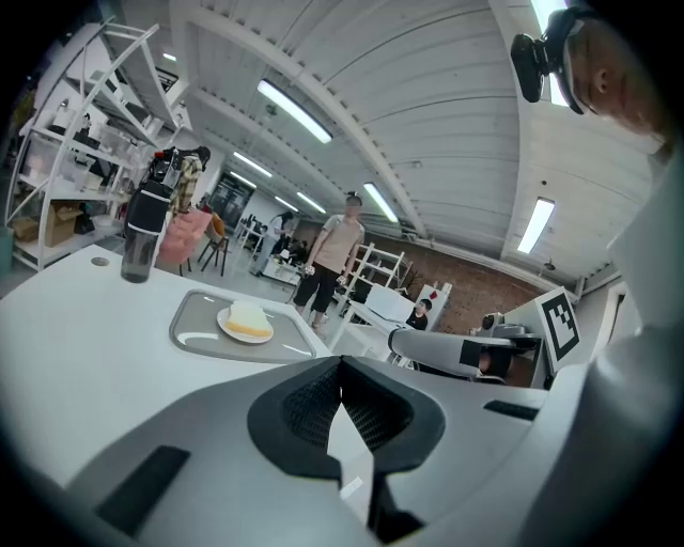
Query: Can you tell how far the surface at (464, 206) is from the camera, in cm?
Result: 229 centimeters
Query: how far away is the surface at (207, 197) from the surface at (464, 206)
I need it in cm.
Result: 695 centimeters
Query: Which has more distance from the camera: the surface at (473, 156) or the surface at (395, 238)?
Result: the surface at (395, 238)
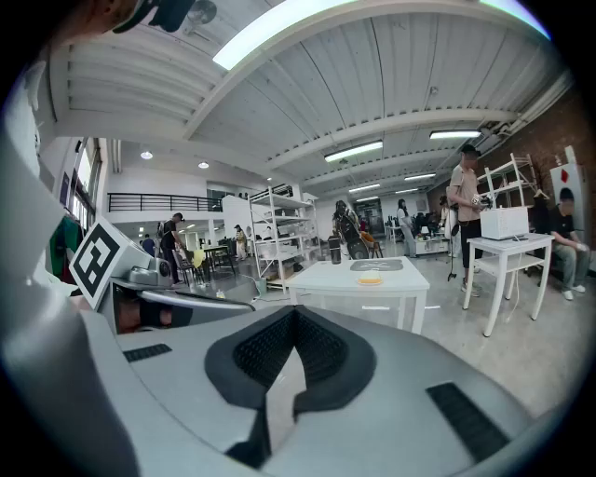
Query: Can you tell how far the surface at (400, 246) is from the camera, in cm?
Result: 463 centimeters
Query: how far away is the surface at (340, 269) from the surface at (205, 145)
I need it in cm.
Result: 293 centimeters
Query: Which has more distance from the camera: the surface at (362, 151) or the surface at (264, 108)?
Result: the surface at (362, 151)
